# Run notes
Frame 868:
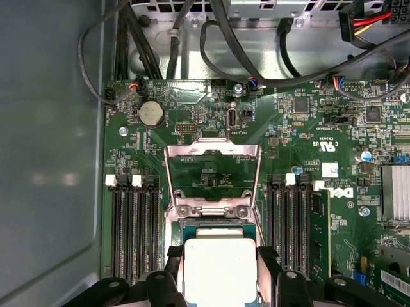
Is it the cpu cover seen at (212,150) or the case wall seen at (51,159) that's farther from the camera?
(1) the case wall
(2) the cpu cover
2
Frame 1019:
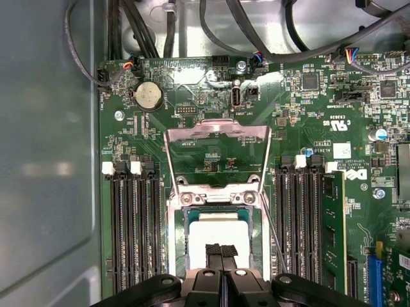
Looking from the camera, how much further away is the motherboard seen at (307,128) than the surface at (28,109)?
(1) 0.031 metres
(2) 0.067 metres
2
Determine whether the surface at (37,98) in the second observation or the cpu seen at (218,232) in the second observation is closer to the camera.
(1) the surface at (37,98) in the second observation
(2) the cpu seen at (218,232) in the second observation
1
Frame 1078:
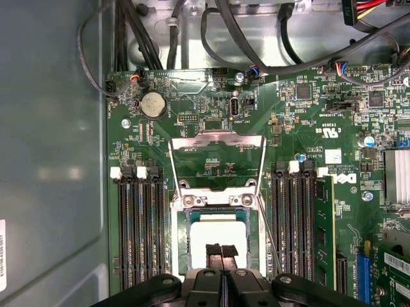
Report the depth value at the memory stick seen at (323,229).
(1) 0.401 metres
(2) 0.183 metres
2
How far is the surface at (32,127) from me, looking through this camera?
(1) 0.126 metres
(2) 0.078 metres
1
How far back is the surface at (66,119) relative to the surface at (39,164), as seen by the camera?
0.025 metres
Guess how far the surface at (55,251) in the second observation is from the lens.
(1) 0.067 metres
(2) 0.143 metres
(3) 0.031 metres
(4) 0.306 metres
2
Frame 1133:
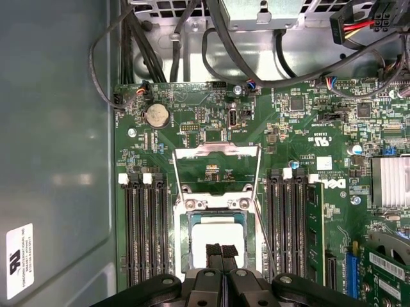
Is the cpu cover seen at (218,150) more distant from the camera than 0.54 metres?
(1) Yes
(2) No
2
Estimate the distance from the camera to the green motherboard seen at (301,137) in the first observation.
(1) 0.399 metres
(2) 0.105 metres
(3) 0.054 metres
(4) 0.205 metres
4
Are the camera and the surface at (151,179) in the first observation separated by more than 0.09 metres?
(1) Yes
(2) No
1
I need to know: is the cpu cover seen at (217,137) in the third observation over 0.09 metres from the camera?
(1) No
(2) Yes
2
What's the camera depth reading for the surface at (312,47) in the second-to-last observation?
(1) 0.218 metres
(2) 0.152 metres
1
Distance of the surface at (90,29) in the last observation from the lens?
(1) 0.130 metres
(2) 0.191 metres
2
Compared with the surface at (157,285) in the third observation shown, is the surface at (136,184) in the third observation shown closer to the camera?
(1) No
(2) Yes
1
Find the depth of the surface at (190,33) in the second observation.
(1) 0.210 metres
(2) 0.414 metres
1
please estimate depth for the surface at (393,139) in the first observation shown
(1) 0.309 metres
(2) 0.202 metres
2
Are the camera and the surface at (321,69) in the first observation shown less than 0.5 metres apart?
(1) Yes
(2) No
1
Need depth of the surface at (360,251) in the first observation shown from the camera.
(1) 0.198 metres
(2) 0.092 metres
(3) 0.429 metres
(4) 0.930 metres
1
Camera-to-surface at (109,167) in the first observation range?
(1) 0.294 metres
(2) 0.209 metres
2
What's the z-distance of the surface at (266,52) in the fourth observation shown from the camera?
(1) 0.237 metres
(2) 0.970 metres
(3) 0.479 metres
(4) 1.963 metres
1
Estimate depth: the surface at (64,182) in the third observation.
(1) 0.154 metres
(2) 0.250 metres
1
